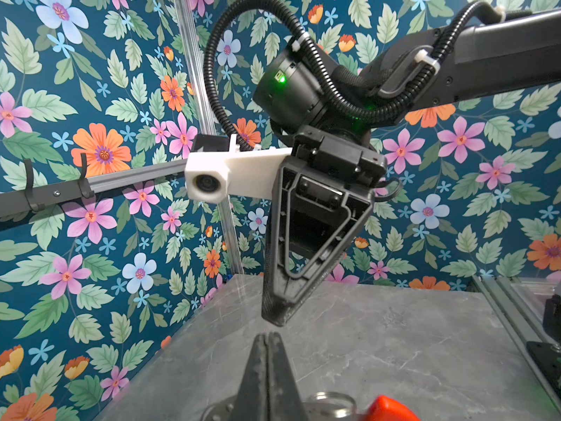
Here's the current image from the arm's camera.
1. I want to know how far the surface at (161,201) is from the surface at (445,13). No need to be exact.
Approximately 30 inches.
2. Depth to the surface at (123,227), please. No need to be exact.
It's about 21 inches away.
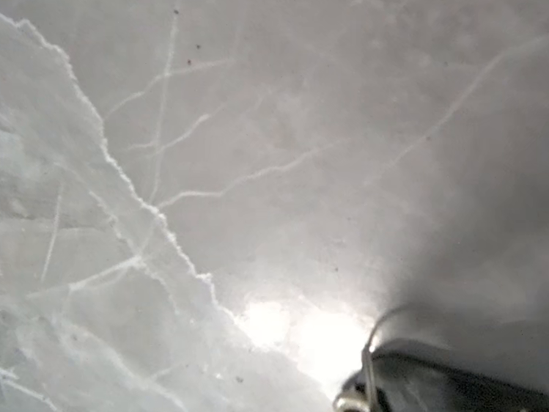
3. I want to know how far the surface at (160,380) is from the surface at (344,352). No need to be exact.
Approximately 2 inches.
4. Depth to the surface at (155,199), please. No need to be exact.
It's about 5 inches away.
